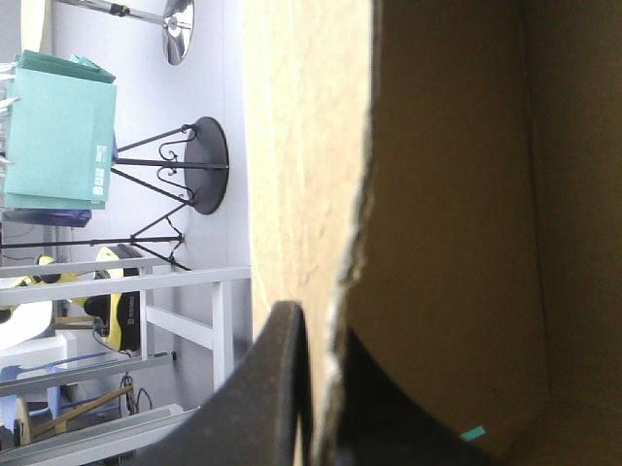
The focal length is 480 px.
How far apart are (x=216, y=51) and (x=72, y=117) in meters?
0.727

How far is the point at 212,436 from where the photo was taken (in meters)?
0.064

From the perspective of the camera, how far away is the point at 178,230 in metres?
2.534

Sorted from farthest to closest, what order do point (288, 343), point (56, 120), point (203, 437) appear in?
point (56, 120) > point (288, 343) > point (203, 437)

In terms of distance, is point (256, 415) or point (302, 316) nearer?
point (256, 415)

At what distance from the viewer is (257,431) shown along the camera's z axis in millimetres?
65

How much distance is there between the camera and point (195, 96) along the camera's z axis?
2357mm

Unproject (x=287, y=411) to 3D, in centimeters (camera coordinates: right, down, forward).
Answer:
(-0.3, 3.0, 7.2)

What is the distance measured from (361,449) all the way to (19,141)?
6.303 ft

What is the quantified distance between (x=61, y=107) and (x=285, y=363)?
1.913 metres

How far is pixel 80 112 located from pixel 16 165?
0.286 meters

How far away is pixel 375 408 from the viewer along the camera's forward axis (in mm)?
72

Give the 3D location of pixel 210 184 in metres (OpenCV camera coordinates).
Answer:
(-0.452, -0.114, 2.251)

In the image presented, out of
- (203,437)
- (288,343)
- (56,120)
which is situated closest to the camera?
(203,437)

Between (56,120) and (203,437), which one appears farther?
(56,120)

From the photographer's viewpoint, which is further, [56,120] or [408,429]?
[56,120]

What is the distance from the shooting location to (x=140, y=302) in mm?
2786

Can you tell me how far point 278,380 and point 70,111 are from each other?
6.292 ft

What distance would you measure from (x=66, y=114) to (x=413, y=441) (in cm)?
193.8

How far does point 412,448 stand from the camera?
6.1 centimetres

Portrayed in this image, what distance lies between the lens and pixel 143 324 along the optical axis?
277.4 cm

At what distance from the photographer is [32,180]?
5.596 feet

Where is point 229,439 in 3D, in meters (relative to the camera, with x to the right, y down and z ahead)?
(-0.010, 0.030, 0.063)
